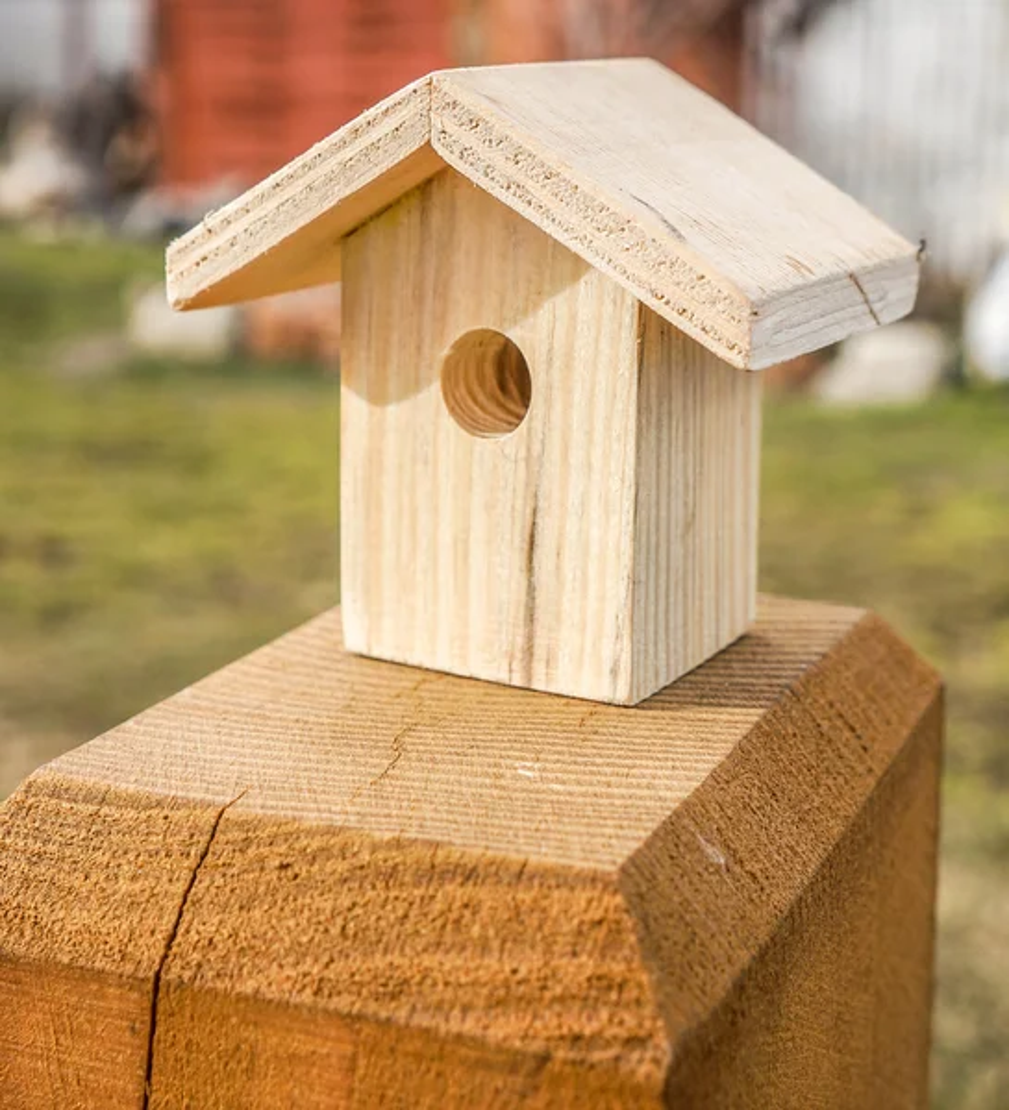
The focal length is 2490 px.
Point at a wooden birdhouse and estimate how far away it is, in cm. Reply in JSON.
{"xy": [552, 356], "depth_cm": 38.6}
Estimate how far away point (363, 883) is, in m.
0.338
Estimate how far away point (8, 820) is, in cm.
36.0
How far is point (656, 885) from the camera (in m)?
0.335
